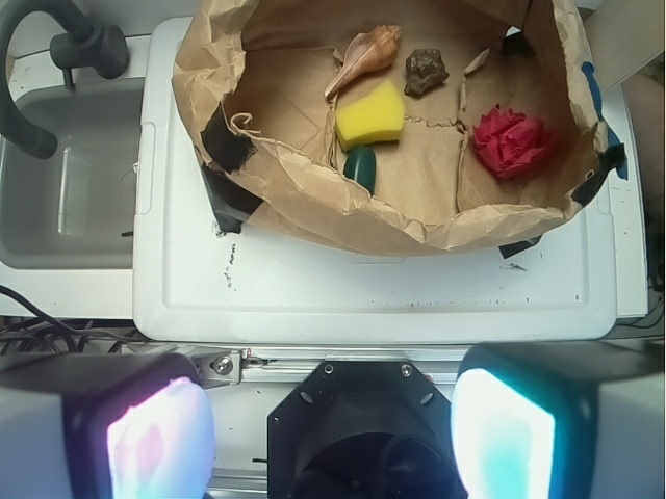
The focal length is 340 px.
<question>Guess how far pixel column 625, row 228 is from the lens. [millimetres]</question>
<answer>In camera coordinates, pixel column 625, row 228 has a depth of 276 millimetres.</answer>
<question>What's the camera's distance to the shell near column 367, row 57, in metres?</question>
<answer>From the viewpoint of this photo, the shell near column 367, row 57 is 0.272 metres away.</answer>
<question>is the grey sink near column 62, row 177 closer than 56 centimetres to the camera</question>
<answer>yes</answer>
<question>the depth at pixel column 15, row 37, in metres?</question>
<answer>Pixel column 15, row 37 has a depth from the camera of 0.311 metres.</answer>
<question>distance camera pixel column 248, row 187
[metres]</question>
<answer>The camera sees pixel column 248, row 187 at a depth of 0.180 metres.</answer>
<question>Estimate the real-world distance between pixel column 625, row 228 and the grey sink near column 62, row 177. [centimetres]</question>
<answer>A string stretched from pixel column 625, row 228 to the grey sink near column 62, row 177 would measure 57.4 centimetres.</answer>
